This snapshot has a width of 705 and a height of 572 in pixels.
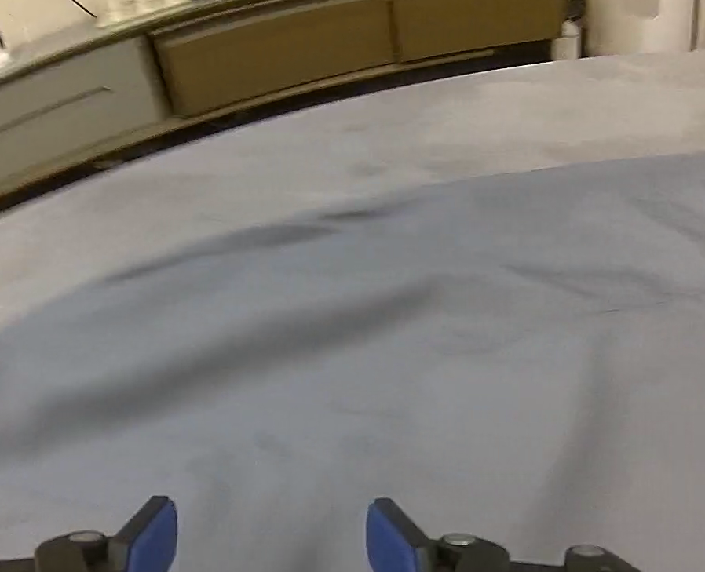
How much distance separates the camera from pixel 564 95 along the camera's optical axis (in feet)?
1.784

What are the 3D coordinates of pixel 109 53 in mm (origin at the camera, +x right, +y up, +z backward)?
(-519, 544, -1171)

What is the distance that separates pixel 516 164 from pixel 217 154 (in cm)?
25.7

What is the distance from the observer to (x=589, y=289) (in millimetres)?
320

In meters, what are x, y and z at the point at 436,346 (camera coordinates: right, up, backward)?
(0.044, -0.031, -0.305)

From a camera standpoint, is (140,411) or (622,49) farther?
(622,49)

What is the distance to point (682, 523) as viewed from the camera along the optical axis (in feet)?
0.703

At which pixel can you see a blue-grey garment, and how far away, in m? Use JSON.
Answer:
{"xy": [424, 355], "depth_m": 0.301}

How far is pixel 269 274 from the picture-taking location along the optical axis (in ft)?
1.191

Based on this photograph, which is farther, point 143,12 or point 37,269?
point 143,12

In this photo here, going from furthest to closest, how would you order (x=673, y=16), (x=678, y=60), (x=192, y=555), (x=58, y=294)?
(x=673, y=16) > (x=678, y=60) > (x=58, y=294) > (x=192, y=555)

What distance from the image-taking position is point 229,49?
1.244 m

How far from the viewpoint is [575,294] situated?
31.7 centimetres

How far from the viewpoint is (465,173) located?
0.435 metres

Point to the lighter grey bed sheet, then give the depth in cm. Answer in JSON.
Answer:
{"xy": [235, 158], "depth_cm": 49.8}

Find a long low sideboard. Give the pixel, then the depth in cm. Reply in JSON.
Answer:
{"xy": [252, 49], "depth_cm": 126.5}

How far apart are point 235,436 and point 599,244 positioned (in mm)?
250

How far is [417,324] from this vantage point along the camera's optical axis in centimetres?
31.8

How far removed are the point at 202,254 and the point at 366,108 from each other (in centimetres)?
24.8

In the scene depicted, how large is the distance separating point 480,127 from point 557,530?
363 mm
